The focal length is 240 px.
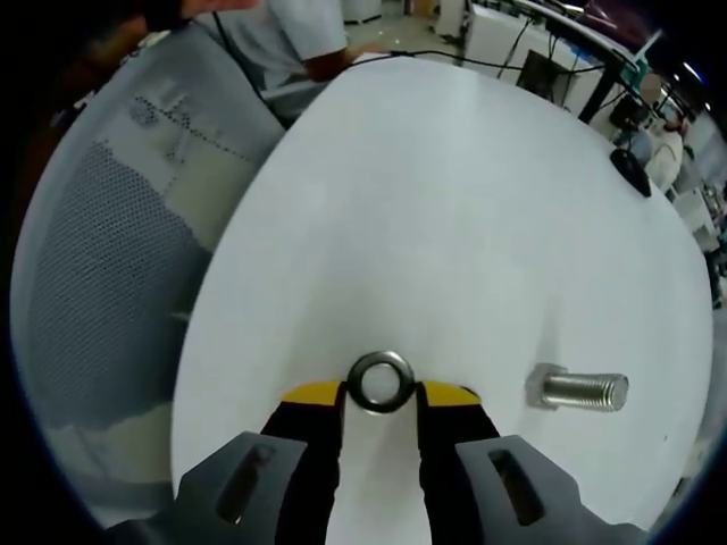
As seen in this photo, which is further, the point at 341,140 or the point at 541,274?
the point at 341,140

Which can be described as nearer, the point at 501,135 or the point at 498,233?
the point at 498,233

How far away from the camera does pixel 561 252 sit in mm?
141

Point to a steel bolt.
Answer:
(577, 390)

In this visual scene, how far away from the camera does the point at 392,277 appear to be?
14.0cm

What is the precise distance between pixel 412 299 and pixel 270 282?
0.285 feet

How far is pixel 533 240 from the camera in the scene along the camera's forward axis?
0.14m

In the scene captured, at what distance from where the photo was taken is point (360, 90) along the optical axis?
0.21 m

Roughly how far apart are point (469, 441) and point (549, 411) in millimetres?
107

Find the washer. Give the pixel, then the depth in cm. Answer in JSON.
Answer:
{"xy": [378, 380], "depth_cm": 12.2}

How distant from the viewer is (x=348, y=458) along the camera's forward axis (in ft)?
0.35

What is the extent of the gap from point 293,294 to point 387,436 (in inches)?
3.88

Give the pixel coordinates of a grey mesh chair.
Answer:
(126,227)

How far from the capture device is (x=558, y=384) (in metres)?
0.10

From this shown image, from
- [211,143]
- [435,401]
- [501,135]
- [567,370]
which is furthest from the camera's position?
[501,135]

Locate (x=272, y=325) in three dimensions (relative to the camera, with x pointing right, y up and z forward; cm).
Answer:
(-5.9, -2.8, 13.3)

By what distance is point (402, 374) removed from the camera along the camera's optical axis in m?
0.12

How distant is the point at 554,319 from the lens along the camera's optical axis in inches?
4.99

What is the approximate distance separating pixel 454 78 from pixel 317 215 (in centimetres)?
27.1

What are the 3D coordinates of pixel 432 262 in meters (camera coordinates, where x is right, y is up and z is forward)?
(0.036, 0.009, 0.142)
